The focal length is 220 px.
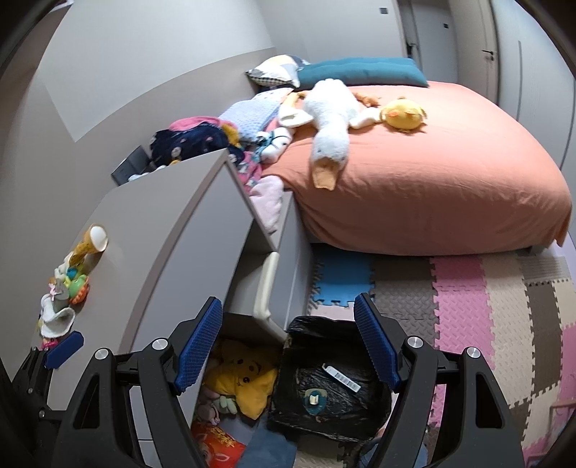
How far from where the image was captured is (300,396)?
0.65 metres

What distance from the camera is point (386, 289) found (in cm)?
86.8

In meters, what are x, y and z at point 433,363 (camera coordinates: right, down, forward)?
(0.052, 0.043, 0.057)

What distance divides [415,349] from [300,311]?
2.606 ft

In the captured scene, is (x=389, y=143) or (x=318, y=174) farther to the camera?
(x=389, y=143)

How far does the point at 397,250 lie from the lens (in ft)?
2.86

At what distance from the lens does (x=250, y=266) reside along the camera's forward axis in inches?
23.57

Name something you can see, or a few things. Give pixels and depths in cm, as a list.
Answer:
- bin (317,324): 66.3 cm
- yellow plush (241,378): 68.9 cm
- strip (342,376): 66.9 cm
- orange cover (432,180): 62.1 cm

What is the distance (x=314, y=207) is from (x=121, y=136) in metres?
0.76

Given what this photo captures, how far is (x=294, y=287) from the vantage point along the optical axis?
2.503 feet

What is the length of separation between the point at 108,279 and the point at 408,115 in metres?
1.10

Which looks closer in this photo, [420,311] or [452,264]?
[420,311]

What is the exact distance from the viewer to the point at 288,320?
0.69m

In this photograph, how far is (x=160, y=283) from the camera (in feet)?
0.79

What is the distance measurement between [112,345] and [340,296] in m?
0.88

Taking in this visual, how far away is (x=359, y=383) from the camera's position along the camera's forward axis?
638mm

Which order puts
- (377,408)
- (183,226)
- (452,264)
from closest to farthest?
(183,226) → (377,408) → (452,264)

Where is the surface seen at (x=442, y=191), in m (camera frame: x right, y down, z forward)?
(0.535, -0.175, 0.618)
